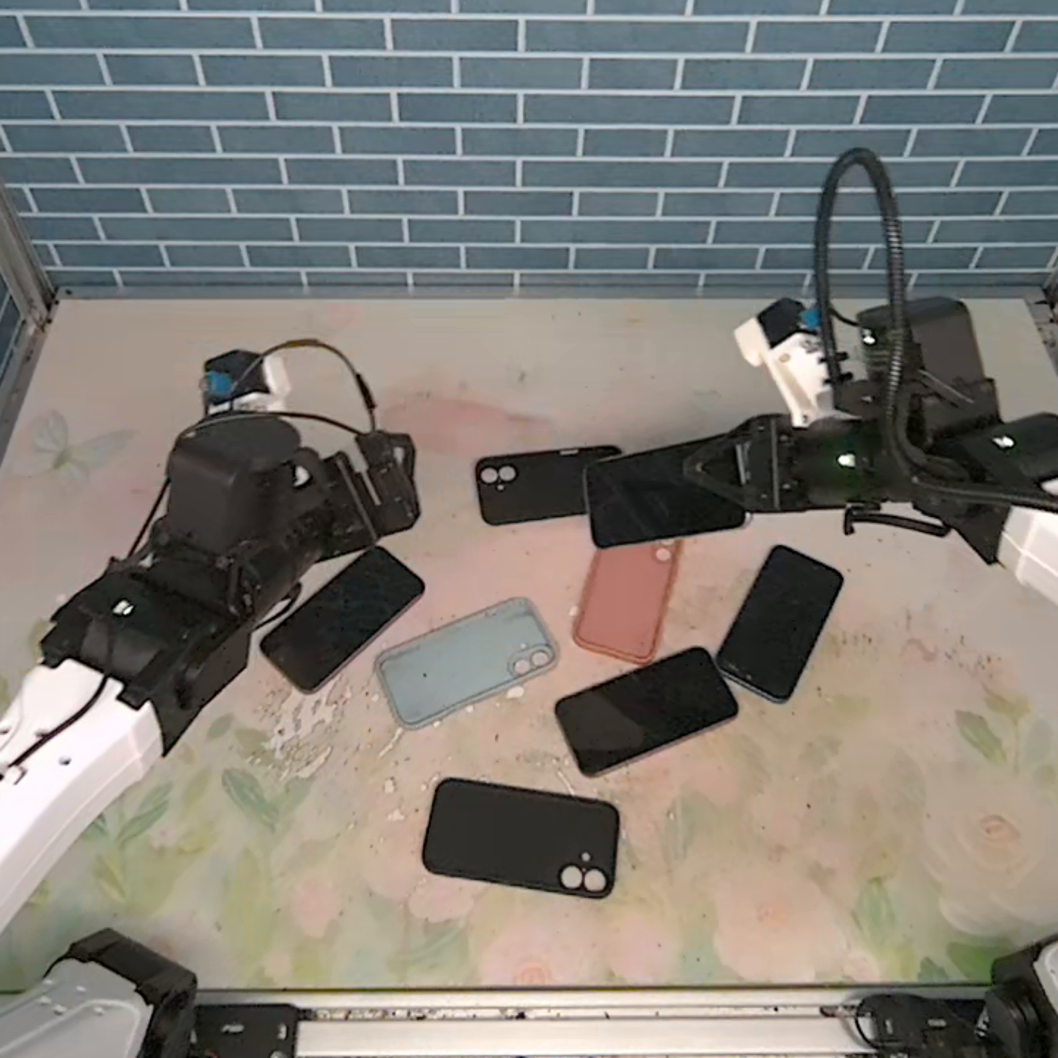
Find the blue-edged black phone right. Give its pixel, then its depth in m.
(770, 654), 0.940 m
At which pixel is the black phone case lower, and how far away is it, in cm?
(482, 833), 85.6 cm
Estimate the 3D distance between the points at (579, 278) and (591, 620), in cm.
44.0
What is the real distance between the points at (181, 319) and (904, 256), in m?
0.85
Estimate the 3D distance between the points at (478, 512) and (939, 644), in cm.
43.7
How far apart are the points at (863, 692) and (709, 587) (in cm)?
15.9
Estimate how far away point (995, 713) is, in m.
0.92
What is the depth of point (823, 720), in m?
0.92
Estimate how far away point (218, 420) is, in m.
0.60
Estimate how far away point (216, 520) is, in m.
0.56
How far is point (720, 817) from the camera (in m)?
0.87
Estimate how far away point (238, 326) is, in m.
1.22
